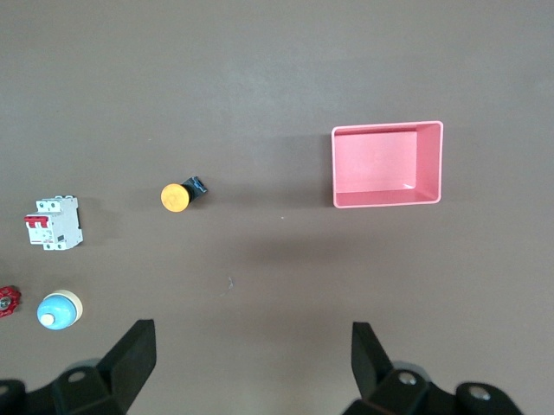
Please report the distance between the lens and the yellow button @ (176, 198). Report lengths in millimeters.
449 mm
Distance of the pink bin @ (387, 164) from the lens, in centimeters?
50.8 cm
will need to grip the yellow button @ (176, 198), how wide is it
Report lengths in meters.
0.037 m
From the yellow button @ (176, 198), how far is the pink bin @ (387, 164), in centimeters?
31.3 cm
